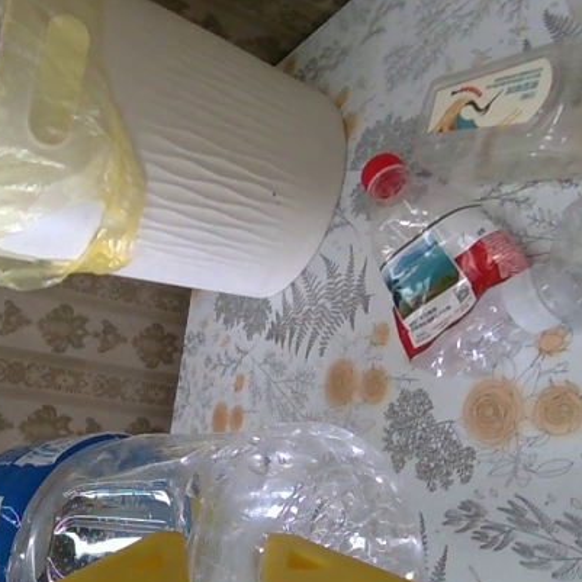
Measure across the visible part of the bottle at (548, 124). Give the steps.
True span ≈ 6.7 cm
Opposite edges: (542, 48), (553, 177)
Apparent span = √((553 − 542)² + (177 − 48)²) = 129 px
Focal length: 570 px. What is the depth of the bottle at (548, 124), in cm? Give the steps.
Depth = focal length × true span / apparent span = 570 × 6.7 / 129 = 29.6 cm
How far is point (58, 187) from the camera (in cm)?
41.4
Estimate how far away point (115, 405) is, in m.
0.815
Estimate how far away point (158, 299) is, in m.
0.852
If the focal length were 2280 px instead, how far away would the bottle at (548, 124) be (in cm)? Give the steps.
Depth = focal length × true span / apparent span = 2280 × 6.7 / 129 = 118.4 cm
